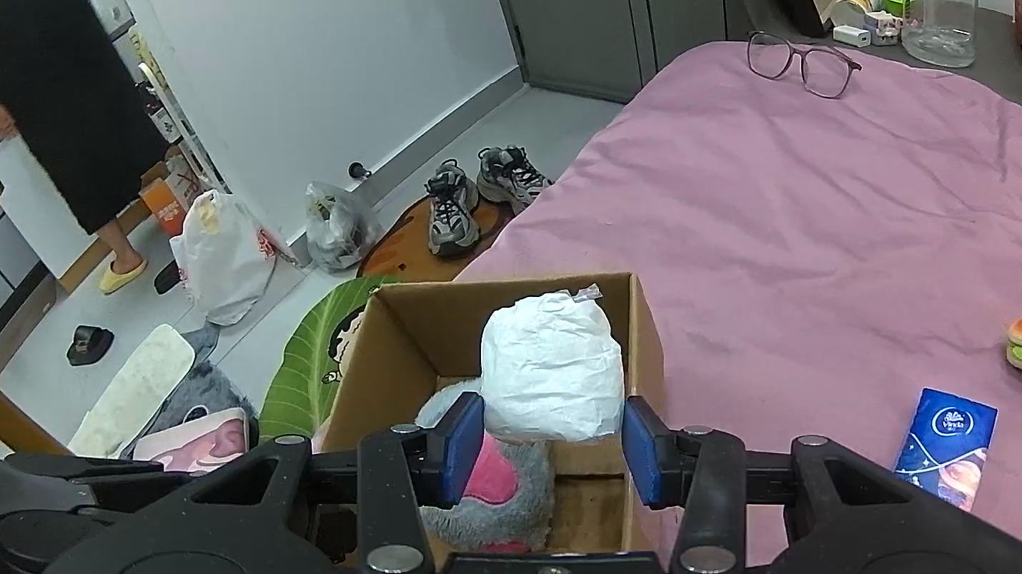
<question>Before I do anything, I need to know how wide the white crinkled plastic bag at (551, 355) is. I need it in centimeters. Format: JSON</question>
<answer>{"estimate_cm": 3.7}</answer>
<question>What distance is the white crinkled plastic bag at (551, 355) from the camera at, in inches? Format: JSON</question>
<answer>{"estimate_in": 5.4}</answer>
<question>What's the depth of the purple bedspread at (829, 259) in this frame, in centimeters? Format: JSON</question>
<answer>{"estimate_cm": 35.5}</answer>
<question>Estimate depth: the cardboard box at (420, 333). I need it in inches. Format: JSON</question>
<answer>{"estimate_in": 12.9}</answer>
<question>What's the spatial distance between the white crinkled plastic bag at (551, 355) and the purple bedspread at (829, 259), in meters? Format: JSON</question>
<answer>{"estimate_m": 0.299}</answer>
